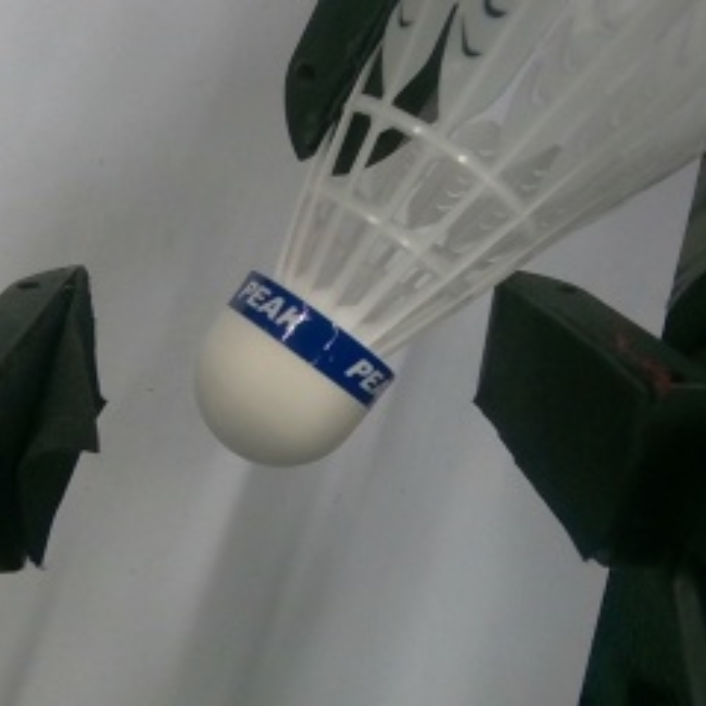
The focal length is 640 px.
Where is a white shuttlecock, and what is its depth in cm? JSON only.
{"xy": [595, 89], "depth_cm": 7.2}
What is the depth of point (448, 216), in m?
0.08
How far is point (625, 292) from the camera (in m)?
0.17
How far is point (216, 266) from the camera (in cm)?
17.0
